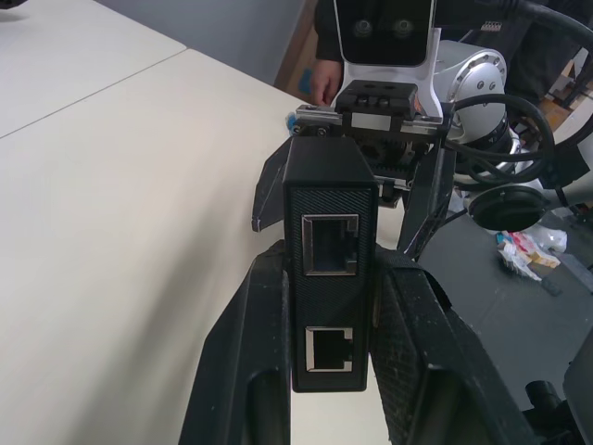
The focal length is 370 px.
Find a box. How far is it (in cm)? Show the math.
Location: (329, 278)
Opposite edges: (286, 265), (371, 265)
Size in the image = 371 − 286 = 85 px
Actual size ≈ 1.9 cm
Depth = focal length × actual size ÷ size in the image = 370 × 1.9 ÷ 85 = 8.3 cm
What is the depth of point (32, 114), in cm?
32.9
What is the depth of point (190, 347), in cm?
22.9
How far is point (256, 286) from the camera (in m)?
0.07
